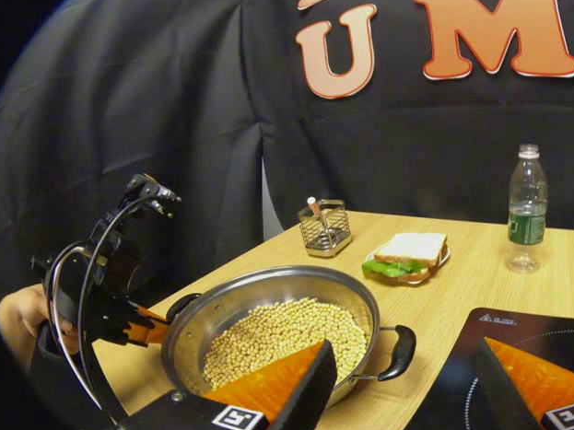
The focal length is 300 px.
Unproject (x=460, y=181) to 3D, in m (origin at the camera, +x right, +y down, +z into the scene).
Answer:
(0.422, -0.097, 0.632)

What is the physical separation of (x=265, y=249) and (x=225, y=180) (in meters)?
0.45

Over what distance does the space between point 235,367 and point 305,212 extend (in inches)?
15.64

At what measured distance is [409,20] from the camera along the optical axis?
1.735 ft

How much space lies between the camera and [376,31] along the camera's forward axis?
60.0 centimetres

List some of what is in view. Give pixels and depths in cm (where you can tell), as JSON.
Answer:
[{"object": "wire holder", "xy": [324, 226]}, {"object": "water bottle", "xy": [526, 209]}, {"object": "plate", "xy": [443, 260], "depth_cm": 45.7}]

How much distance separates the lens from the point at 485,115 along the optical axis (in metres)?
0.52

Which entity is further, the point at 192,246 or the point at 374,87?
the point at 192,246

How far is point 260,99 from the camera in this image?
0.89 metres

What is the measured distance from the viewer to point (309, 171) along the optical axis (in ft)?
3.09

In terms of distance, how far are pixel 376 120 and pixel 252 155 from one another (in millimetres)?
435

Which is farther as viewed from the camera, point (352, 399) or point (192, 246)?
point (192, 246)

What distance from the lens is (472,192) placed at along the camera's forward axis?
2.022ft

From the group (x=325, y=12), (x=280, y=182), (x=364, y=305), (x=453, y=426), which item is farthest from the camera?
(x=280, y=182)

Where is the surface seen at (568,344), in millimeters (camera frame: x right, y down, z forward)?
(249, 150, 155)

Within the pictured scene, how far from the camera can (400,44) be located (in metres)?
0.58

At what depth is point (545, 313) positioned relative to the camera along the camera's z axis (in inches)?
10.00

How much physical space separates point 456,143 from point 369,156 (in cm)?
25.7
